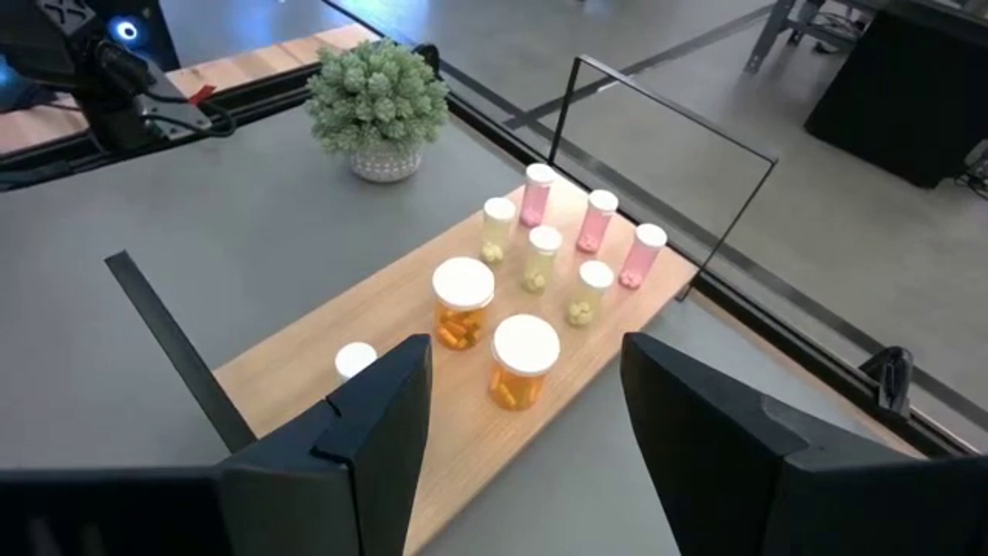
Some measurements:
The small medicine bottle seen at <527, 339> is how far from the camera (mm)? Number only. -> 340
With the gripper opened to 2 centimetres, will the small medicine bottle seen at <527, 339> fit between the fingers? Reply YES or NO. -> NO
